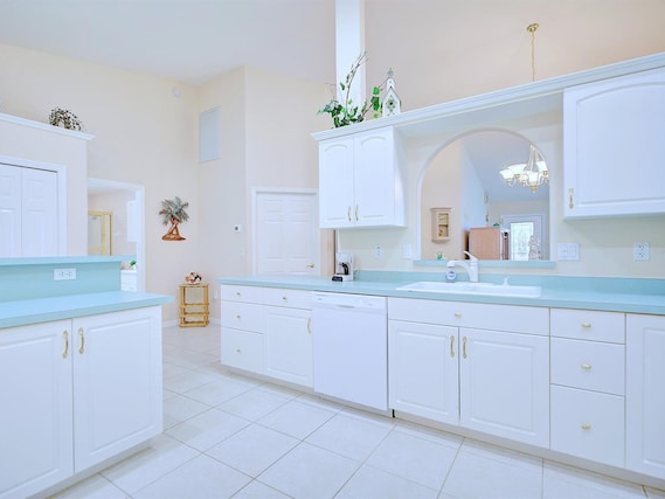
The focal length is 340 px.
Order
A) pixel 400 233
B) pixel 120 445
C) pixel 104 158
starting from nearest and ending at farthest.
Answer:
pixel 120 445, pixel 400 233, pixel 104 158

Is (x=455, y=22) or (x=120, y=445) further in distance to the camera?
(x=455, y=22)

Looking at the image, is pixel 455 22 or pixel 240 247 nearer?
pixel 455 22

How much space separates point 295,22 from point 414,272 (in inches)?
125

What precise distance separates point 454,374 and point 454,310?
0.39 metres

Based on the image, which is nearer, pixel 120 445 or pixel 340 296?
pixel 120 445

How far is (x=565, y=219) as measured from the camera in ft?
7.28

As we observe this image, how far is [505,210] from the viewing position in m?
8.65

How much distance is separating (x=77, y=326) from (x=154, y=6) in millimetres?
3677

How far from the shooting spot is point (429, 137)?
2.80 metres

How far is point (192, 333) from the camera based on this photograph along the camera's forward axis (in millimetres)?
4753

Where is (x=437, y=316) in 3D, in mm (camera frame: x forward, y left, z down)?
(2118, -653, 415)

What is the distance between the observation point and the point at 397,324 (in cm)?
225

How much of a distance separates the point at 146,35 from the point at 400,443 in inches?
199

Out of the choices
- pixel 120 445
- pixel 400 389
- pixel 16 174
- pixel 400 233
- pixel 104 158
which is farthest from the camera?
pixel 104 158

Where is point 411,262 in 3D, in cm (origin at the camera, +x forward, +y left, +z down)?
(283, -66, 11)

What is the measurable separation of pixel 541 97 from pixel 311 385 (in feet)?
8.33

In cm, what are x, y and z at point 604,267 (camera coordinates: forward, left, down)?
(218, -172, 11)

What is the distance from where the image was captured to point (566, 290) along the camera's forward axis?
220 cm

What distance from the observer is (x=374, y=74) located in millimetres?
4721

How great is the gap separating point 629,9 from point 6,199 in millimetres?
6672

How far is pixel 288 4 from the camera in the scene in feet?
11.6

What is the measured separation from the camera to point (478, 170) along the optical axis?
7.22 m
